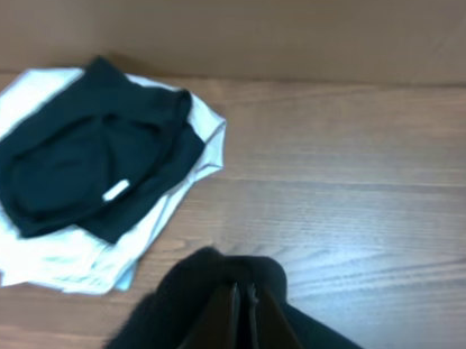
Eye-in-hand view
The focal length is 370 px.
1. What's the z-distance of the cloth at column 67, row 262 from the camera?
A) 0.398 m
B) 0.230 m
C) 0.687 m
A)
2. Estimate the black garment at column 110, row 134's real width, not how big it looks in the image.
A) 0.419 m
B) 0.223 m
B)
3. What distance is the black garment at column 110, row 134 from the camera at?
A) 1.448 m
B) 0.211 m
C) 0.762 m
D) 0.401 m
D)
